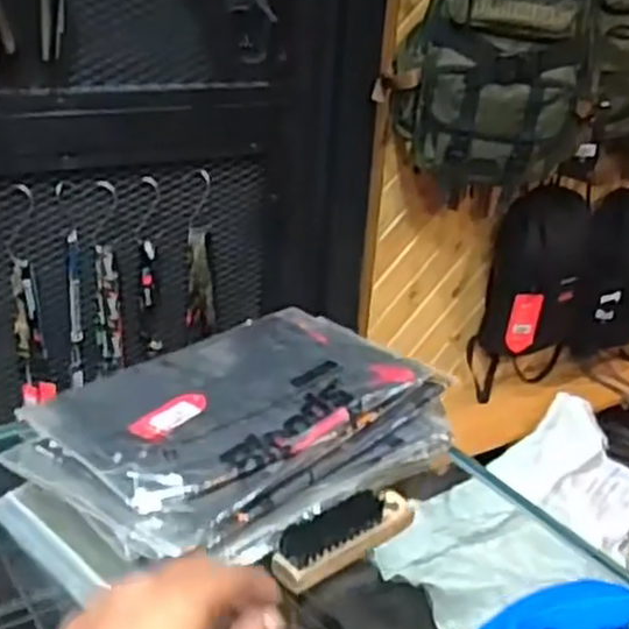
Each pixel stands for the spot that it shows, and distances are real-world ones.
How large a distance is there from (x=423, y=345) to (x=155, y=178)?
75.0 centimetres

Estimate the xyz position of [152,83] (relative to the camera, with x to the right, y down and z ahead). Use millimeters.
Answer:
(-260, -370, 1368)

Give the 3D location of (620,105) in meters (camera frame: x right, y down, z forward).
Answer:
(0.582, -0.397, 1.588)

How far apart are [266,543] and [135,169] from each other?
926 millimetres

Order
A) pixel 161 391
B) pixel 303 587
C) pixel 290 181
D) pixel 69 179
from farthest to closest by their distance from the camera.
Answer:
pixel 290 181 > pixel 69 179 > pixel 161 391 > pixel 303 587

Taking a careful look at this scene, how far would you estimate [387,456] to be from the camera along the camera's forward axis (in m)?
0.682

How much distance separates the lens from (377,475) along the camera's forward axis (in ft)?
2.191

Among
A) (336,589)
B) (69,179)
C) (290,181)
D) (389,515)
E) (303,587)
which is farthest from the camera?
(336,589)

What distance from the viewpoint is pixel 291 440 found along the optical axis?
0.653 metres

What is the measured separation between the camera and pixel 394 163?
1.637 meters

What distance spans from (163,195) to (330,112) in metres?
0.346

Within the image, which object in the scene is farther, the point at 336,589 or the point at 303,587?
the point at 336,589

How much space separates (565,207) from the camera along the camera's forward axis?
177.2 cm

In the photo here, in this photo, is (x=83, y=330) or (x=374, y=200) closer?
(x=83, y=330)

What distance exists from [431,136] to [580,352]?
92.4 cm

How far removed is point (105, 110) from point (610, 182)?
1.233 metres

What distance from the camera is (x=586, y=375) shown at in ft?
6.872

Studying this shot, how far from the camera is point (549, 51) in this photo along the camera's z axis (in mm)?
1308

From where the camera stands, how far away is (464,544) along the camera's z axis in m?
1.745

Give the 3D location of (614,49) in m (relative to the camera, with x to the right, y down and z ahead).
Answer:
(0.544, -0.479, 1.513)

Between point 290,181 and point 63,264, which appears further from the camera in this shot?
point 290,181

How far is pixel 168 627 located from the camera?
388 mm

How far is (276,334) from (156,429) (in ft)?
0.615
